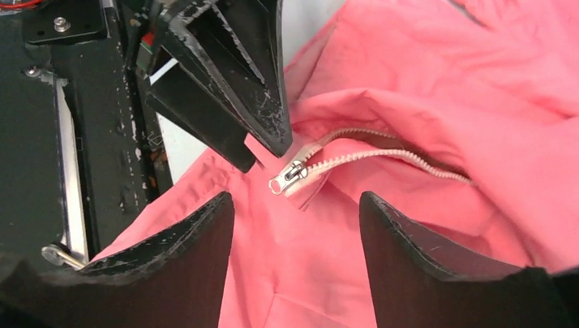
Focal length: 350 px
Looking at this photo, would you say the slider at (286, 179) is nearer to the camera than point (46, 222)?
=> Yes.
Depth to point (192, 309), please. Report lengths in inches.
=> 4 inches.
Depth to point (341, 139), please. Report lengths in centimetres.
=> 22 centimetres.
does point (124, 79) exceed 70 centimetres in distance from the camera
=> No.
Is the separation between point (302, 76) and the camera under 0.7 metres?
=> Yes.
